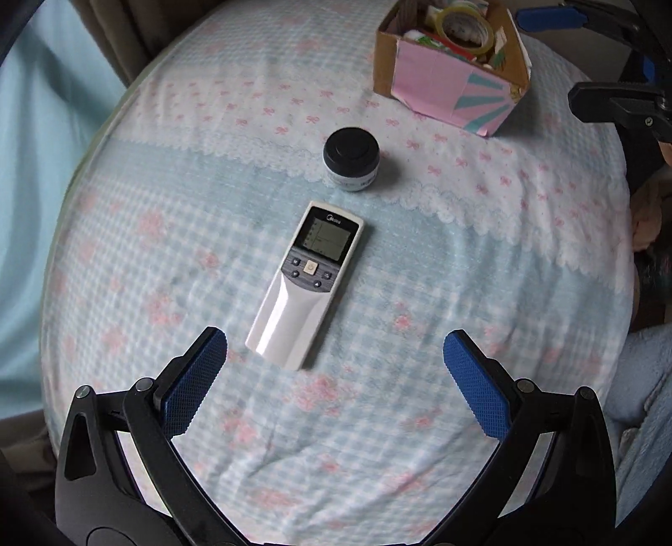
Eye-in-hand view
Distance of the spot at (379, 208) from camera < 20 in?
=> Yes.
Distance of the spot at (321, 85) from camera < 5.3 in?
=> No.
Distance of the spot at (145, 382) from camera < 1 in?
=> No.
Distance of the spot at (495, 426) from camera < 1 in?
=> No.
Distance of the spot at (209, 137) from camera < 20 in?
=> Yes.
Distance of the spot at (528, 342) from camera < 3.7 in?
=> No.
